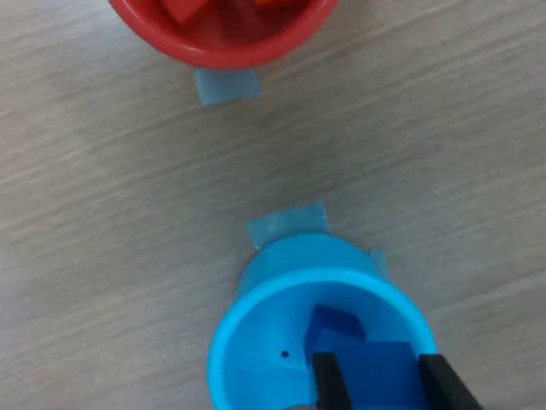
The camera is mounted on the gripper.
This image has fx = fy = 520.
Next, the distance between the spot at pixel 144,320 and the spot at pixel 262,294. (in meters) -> 0.113 meters
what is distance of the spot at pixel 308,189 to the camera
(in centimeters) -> 28.2 centimeters
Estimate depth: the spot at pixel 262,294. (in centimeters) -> 21.8 centimeters
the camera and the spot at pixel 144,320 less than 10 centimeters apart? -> no
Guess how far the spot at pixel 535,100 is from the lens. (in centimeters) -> 27.0 centimeters
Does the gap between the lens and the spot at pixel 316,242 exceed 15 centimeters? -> yes
